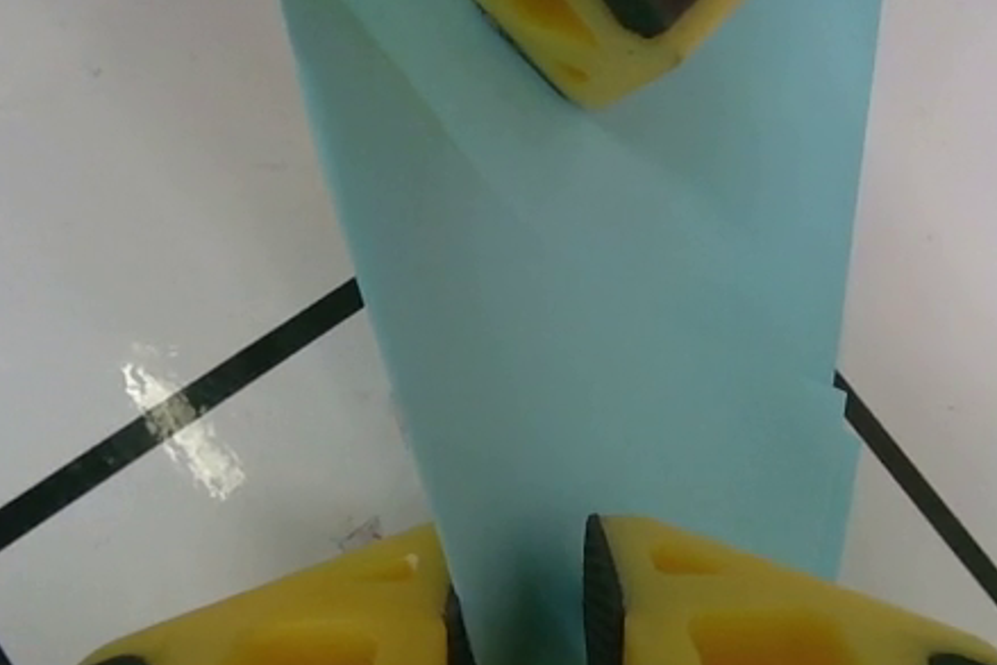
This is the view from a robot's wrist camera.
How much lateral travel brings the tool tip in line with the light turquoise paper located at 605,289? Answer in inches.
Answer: right: 0.3 inches
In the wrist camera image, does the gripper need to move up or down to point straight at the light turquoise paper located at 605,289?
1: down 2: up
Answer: 2
